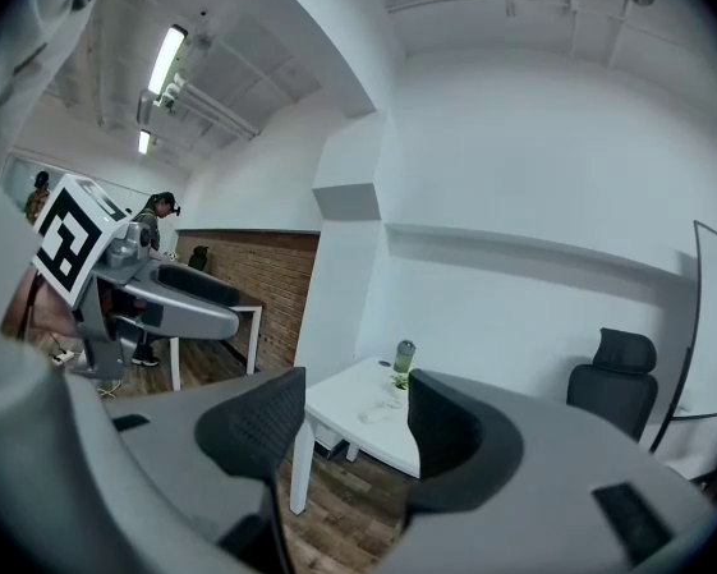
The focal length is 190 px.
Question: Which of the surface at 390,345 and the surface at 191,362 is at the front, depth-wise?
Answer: the surface at 390,345

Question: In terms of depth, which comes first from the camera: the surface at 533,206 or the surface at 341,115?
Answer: the surface at 533,206

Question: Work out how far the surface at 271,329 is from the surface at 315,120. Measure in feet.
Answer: 6.5 feet

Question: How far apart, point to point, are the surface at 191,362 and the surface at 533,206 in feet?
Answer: 9.1 feet

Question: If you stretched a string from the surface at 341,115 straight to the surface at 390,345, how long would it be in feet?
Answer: 4.8 feet

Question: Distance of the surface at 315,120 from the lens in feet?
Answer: 4.7 feet

